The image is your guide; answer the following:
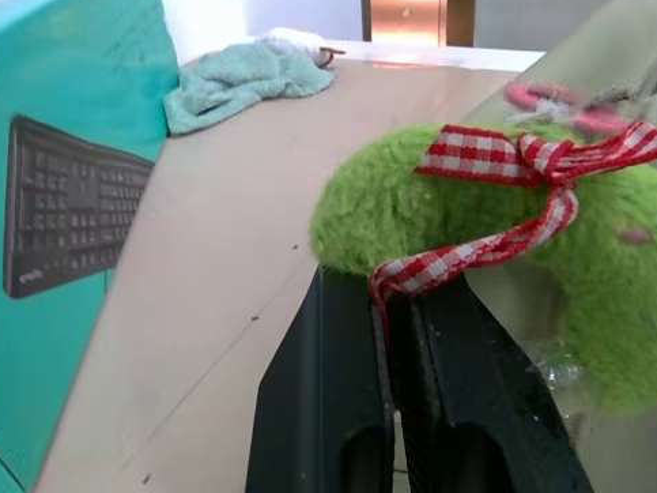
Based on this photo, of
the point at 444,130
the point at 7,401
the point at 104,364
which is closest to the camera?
the point at 444,130

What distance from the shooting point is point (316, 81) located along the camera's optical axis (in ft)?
1.913

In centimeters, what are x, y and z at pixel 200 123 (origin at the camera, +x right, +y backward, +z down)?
(-12.1, -50.4, -11.7)

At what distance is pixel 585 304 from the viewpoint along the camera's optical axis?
0.079 m

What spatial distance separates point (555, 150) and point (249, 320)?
0.246m

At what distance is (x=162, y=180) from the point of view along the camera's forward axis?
1.445 feet

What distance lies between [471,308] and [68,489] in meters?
0.223

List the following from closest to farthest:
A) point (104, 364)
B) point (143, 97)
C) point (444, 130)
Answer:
point (444, 130), point (104, 364), point (143, 97)

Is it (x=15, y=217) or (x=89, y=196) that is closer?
(x=15, y=217)

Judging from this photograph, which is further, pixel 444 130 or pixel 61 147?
pixel 61 147

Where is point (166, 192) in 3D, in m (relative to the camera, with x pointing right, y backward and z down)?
(-0.128, -0.423, -0.043)

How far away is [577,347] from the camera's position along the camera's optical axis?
8.3 centimetres

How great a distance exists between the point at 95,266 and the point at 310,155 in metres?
0.209

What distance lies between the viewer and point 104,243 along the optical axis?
12.90 inches

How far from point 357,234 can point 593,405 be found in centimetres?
4.8

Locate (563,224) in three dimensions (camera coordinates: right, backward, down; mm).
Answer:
(31, -71, -3)

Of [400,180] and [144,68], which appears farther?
[144,68]

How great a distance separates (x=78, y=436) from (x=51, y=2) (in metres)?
0.244

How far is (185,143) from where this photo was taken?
0.498 meters

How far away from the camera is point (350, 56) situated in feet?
2.281

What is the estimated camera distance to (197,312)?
307 millimetres

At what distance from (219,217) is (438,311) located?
1.094 feet

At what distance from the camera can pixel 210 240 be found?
365 millimetres
